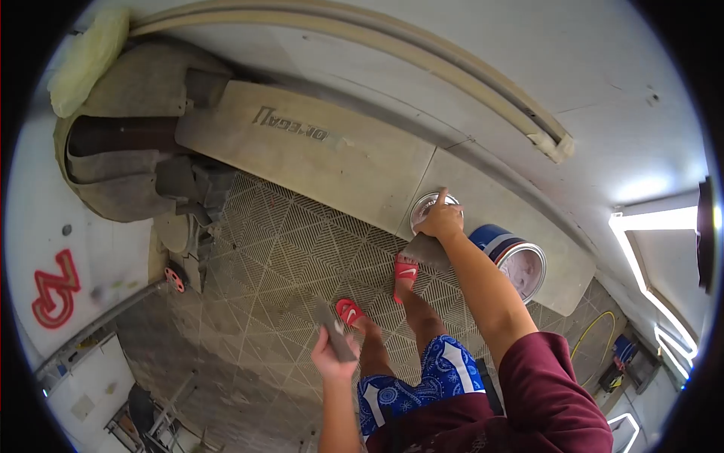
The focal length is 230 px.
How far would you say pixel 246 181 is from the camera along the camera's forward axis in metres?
1.098

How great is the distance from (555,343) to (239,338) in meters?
1.770

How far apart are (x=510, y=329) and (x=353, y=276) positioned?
36.48 inches

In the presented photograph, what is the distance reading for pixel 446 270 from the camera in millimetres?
472

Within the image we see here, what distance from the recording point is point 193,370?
1.740 meters

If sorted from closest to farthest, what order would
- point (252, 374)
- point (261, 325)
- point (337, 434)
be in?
point (337, 434) < point (261, 325) < point (252, 374)

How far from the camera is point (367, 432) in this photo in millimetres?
449

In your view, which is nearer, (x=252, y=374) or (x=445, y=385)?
(x=445, y=385)

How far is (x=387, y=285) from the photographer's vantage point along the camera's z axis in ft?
3.729

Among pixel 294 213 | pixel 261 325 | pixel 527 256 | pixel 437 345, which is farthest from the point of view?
pixel 261 325

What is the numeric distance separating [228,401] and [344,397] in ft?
8.440

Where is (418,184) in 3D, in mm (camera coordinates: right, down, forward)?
(152, -134, 592)

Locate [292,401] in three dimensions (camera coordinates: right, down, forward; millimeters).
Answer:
(-578, 1405, 1535)

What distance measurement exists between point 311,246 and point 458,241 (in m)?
0.861

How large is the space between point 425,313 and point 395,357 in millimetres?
684

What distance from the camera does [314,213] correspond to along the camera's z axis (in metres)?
1.087

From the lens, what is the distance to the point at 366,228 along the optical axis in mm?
1082

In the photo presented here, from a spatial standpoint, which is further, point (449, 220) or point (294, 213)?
point (294, 213)

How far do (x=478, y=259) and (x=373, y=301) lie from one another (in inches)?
34.92

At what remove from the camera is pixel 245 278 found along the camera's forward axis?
1.242 meters

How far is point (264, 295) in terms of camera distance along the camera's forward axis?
1.252 m

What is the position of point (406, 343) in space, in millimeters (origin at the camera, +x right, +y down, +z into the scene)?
(259, 621, 1210)

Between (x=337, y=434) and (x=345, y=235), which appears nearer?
(x=337, y=434)
